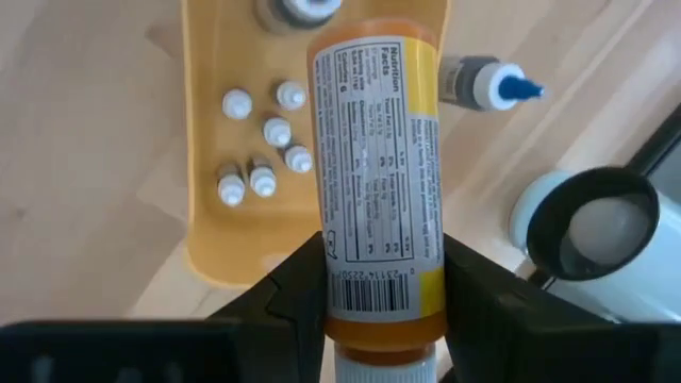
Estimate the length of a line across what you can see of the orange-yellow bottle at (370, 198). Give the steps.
True size: about 3.0 cm
Edge pixels: (320, 201), (440, 194)
Size in pixels = sqrt((440 - 320)^2 + (201 - 194)^2) = 120 px
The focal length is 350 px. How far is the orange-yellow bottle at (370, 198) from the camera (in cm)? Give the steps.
Distance from the camera = focal length * true size / size in pixels = 350 * 3.0 / 120 = 8.8 cm
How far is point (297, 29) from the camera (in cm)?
24.4
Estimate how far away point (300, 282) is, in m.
0.071
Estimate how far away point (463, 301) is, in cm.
7.6
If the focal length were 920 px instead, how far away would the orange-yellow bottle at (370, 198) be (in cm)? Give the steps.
Distance from the camera = focal length * true size / size in pixels = 920 * 3.0 / 120 = 23.0 cm
